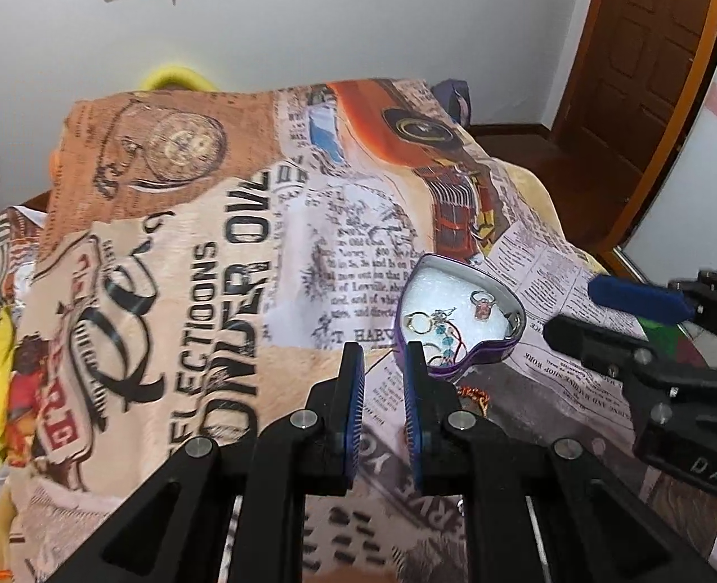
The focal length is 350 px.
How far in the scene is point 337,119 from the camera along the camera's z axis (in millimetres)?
595

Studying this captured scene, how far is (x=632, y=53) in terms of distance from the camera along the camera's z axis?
1.019 meters

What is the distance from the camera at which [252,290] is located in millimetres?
258

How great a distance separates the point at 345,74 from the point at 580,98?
1.383m

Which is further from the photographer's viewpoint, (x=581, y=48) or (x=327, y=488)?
(x=581, y=48)

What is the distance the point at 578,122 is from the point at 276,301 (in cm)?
211.8

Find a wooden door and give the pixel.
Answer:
[661,33]

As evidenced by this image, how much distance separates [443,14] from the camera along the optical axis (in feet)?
3.625

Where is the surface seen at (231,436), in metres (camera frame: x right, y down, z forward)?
(-0.072, 0.082, 0.175)

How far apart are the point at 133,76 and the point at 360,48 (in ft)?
2.951

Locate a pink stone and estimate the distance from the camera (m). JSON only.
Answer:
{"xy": [483, 305], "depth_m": 0.260}

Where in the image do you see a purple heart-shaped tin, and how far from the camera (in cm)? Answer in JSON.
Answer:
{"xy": [484, 354], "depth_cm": 24.0}

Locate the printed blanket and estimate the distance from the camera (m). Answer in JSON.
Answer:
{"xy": [216, 270], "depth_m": 0.271}

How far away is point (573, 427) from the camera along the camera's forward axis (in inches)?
7.91

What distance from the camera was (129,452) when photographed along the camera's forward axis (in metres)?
0.178

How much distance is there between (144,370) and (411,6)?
59.25 inches

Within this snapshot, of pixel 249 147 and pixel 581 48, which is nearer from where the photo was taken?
pixel 249 147

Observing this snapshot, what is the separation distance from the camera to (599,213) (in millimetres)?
1391

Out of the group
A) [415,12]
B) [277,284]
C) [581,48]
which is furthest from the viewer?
[581,48]

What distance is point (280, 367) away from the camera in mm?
231

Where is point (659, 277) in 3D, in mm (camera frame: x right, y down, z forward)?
(1092, -26, 908)
